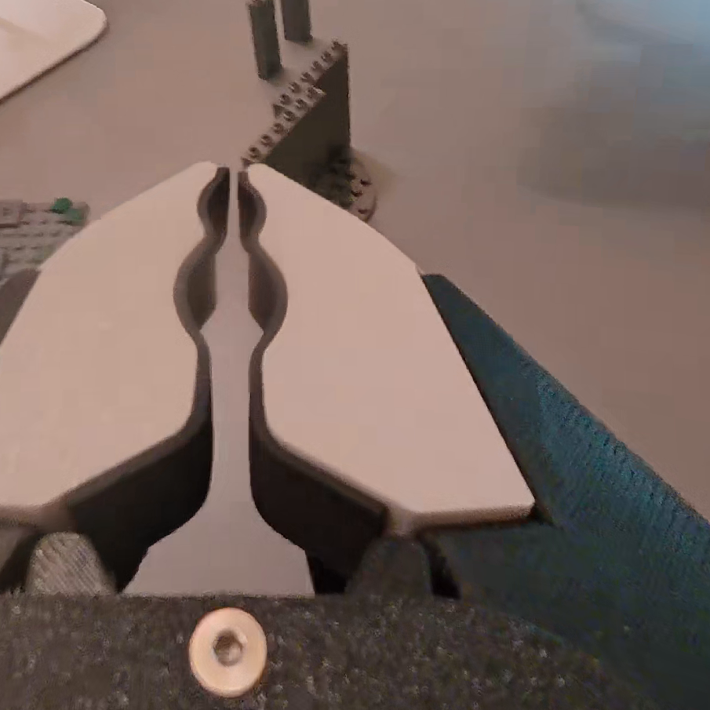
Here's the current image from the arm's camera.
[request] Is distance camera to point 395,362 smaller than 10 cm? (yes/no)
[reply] yes
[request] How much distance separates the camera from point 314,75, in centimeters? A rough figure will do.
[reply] 25 cm
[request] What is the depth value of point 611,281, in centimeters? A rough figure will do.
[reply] 28 cm
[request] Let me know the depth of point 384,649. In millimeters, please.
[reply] 57 mm
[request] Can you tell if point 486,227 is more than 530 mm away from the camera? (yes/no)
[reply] no
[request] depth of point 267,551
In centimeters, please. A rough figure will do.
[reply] 23 cm
